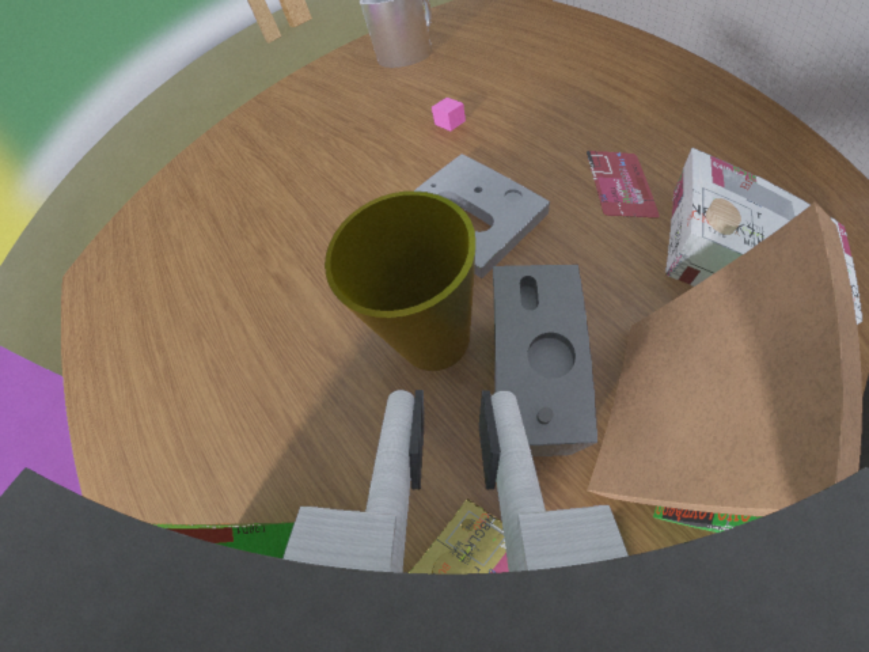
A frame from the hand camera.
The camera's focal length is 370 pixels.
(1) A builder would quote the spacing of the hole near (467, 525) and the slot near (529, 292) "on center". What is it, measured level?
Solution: 12.5 centimeters
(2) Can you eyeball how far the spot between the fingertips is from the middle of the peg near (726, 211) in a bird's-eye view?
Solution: 23.0 centimeters
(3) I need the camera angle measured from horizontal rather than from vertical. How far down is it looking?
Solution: 64°
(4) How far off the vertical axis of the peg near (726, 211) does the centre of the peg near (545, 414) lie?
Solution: 19.7 centimeters
